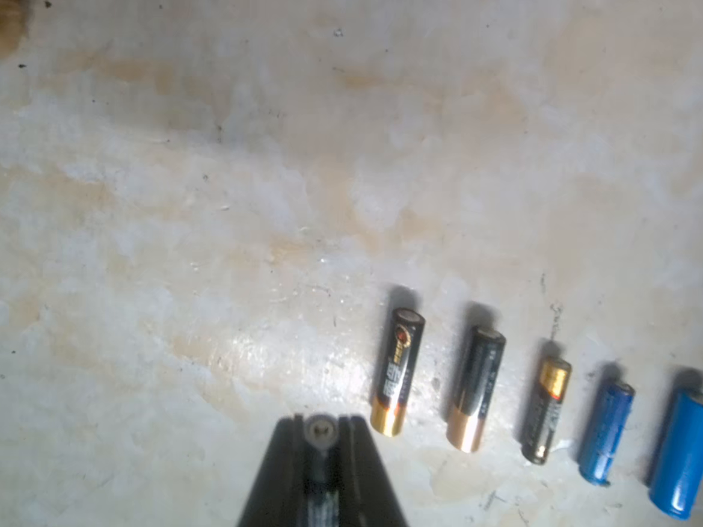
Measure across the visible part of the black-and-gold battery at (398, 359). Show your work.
Real span: about 5.1 cm
Edges: (382, 434), (410, 309)
Apparent span = sqrt((410 - 382)^2 + (434 - 309)^2) = 128 px
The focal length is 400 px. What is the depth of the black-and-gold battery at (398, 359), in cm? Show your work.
Depth = focal length * real span / apparent span = 400 * 5.1 / 128 = 15.9 cm
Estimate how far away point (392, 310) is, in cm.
17.4
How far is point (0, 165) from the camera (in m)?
0.176
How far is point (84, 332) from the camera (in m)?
0.186
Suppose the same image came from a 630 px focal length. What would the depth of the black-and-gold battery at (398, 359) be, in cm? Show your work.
Depth = focal length * real span / apparent span = 630 * 5.1 / 128 = 25.1 cm
